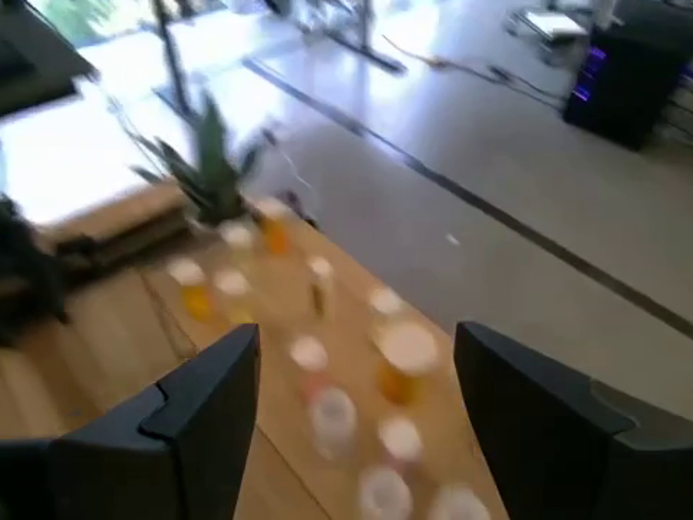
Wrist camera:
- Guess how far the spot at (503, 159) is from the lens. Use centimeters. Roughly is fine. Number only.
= 246
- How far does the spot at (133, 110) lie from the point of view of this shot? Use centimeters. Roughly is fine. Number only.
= 267
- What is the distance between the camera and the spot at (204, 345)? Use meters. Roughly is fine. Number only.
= 0.45
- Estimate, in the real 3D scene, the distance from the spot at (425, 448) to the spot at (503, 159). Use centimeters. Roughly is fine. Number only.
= 229
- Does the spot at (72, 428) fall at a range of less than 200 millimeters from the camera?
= No
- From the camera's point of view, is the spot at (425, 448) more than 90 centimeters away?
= No
